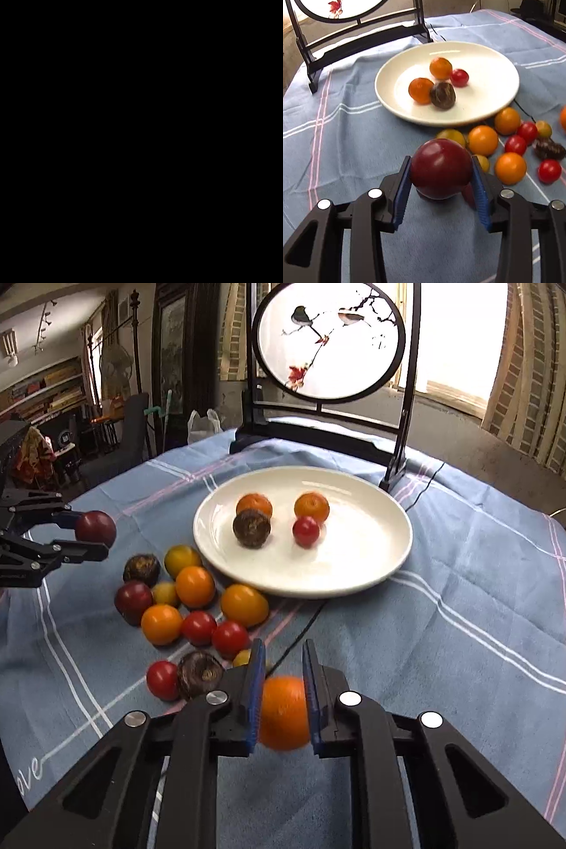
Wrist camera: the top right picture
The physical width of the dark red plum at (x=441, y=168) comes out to 4 centimeters.
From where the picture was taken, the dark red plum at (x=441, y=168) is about 10 centimeters away.
